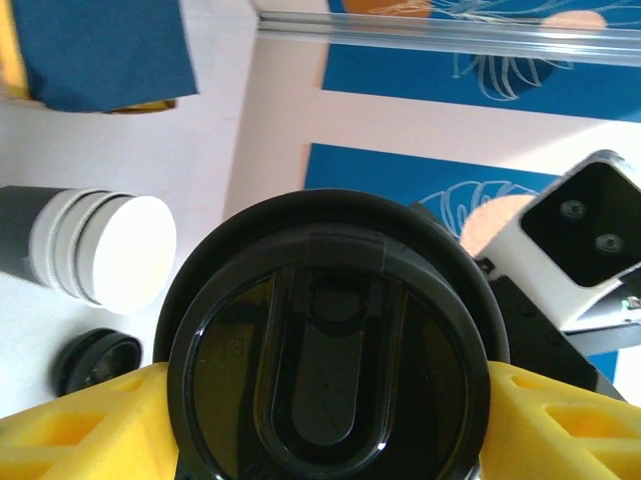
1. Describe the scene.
Two yellow gripper fingers hold a round black lid in the foreground, above a pale surface. On the left are a stack of cups, small black round items and something dark blue with yellow edges. On the right are blue panels with orange shapes and pale lines, along with a white and black device.
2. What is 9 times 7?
It's 63
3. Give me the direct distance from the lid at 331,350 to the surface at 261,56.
862 mm.
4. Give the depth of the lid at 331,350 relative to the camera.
83 mm.
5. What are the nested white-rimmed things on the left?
A stack of paper cups
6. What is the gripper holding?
The yellow gripper fingers are holding a round black plastic lid, which seems to be on a cup.
